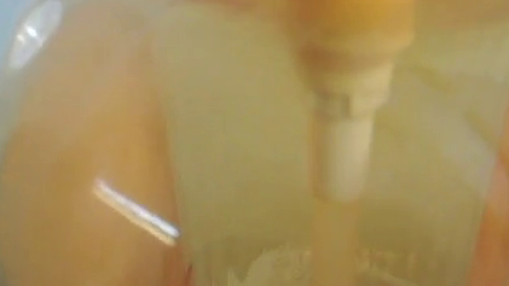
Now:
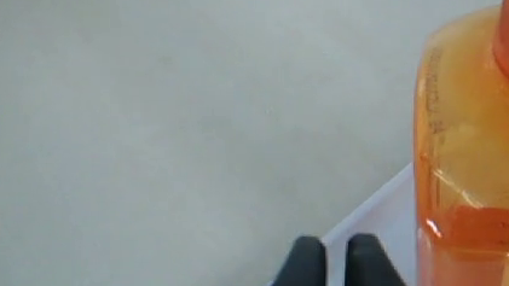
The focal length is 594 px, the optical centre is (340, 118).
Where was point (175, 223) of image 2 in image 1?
out of view
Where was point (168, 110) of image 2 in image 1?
out of view
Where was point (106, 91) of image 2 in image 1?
out of view
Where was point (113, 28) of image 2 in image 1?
out of view
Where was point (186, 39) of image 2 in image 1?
out of view
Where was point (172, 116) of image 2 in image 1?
out of view
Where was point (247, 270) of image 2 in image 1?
out of view
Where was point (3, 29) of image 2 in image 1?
out of view
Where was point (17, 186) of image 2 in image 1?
out of view
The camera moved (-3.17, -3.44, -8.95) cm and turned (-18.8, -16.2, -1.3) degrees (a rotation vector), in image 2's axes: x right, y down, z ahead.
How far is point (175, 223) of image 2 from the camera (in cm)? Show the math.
In image 1: out of view, so can't triangulate
Estimated depth: about 38.7 cm
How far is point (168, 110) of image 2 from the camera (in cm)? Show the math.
In image 1: out of view, so can't triangulate
Estimated depth: about 45.8 cm
